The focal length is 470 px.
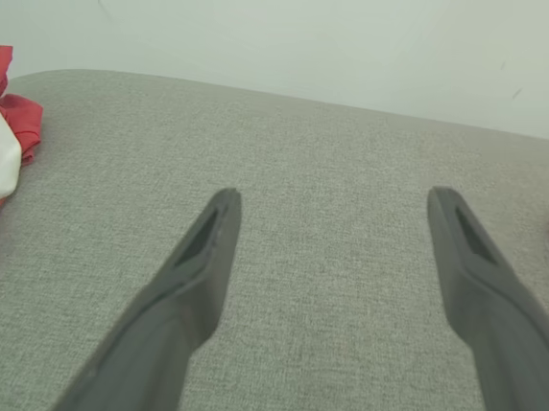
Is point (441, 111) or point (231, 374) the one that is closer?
point (231, 374)

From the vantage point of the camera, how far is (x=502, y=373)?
0.233ft

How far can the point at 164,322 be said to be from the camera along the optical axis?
0.259 ft

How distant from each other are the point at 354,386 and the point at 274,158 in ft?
0.64

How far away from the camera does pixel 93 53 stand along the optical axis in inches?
27.13

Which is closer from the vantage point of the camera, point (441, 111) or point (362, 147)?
point (362, 147)

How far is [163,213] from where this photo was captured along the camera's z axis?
0.30 m

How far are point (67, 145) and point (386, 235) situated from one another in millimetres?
243

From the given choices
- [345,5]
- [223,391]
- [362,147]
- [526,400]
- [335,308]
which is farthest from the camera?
[345,5]

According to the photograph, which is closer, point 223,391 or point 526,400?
point 526,400

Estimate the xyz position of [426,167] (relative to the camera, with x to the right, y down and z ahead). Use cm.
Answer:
(13.0, -3.2, 38.3)

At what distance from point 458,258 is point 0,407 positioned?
0.20m

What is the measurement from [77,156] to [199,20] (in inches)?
14.60

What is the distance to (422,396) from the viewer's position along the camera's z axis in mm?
213

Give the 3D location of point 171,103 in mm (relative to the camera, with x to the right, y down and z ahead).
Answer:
(-94, -95, 445)

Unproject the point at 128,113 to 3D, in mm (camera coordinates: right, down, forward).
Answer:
(-125, -80, 417)

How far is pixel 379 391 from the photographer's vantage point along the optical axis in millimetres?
215

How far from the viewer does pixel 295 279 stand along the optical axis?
0.26m

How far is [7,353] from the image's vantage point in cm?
22.2

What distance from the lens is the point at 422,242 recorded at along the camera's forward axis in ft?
0.96

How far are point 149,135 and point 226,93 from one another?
128 millimetres

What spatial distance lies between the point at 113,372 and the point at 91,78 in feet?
1.57

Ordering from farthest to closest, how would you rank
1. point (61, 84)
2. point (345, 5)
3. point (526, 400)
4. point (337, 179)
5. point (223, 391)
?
point (345, 5), point (61, 84), point (337, 179), point (223, 391), point (526, 400)
